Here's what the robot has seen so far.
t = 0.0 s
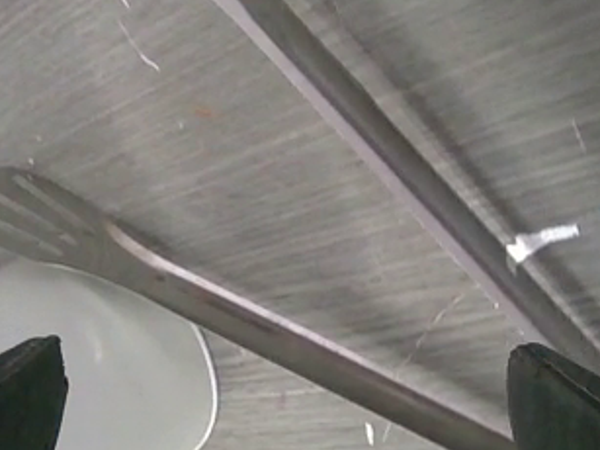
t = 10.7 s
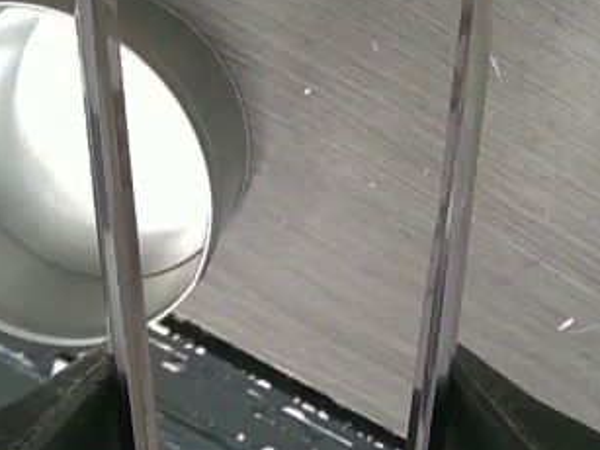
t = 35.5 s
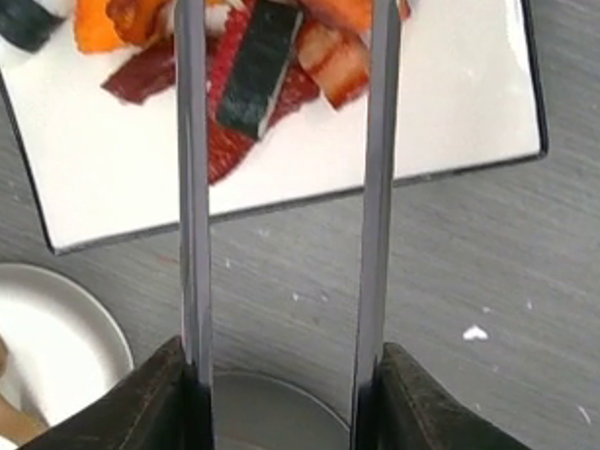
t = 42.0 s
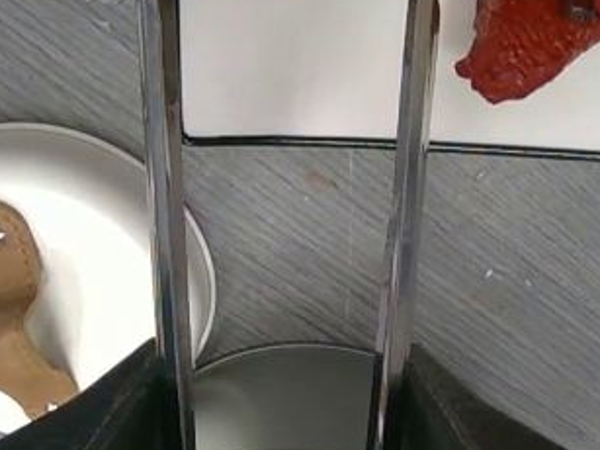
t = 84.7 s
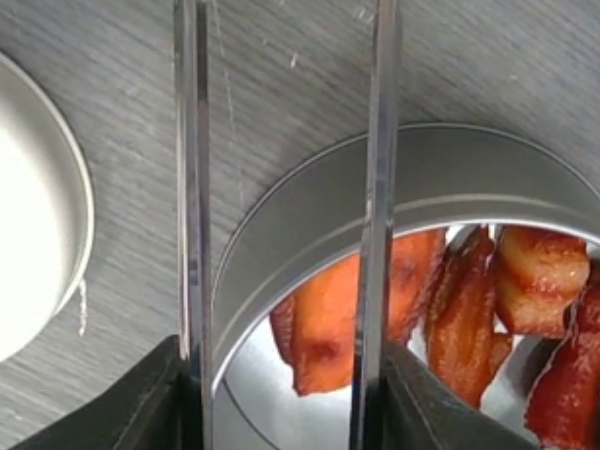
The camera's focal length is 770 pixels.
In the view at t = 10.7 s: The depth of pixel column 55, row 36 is 0.328 metres.
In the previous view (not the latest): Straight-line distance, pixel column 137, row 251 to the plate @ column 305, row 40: 0.078 metres.
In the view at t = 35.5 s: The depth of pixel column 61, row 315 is 0.354 metres.
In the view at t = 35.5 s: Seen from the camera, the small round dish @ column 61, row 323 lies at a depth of 0.353 metres.
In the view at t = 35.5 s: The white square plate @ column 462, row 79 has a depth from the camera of 0.297 metres.
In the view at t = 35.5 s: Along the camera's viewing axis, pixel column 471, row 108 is 0.298 metres out.
